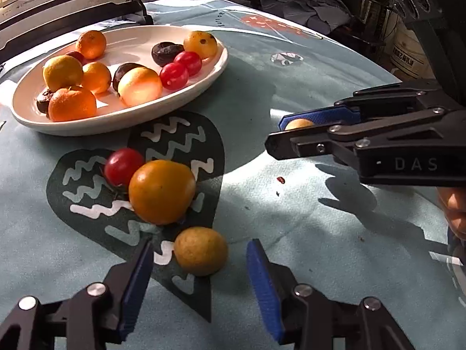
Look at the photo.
- Relative to the red tomato near (121, 165), how far left/right, up/down and forward/back is the orange fruit near (163, 185), using the camera's directions? A rough figure will do.
- right 3 centimetres, down 1 centimetre and back 2 centimetres
- Does the white plate near (128, 44) need to move down or up in the image so that it reaches the red tomato near (121, 165)?
- down
- Is the orange fruit near (163, 185) a place that the white plate near (128, 44) reaches by moving closer to the camera or farther from the camera?
- closer
- Does the width of the orange fruit near (163, 185) fall short of 2 centimetres? True or false?
- false
- what sideways direction should the white plate near (128, 44) move in to be centred in the image horizontally?
- right
